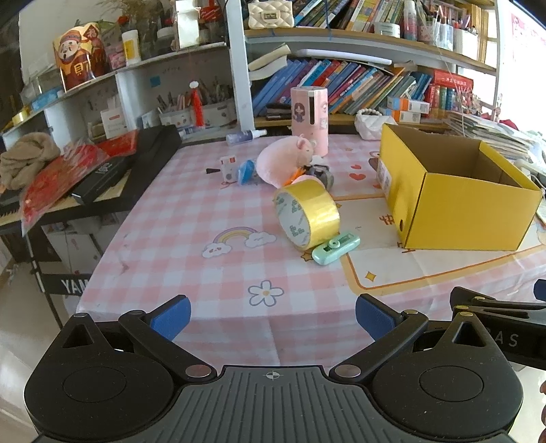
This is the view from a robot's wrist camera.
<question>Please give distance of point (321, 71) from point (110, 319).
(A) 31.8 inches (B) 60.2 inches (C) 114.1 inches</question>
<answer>A</answer>
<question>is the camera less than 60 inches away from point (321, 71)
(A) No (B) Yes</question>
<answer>B</answer>
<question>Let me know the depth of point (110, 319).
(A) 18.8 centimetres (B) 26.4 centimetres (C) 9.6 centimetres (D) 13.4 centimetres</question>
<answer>B</answer>
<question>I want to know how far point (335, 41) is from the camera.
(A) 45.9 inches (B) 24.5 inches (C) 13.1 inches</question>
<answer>B</answer>
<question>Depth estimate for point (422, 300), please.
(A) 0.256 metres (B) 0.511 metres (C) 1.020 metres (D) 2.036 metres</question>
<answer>A</answer>
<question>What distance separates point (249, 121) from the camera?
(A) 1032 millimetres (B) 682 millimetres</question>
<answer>B</answer>
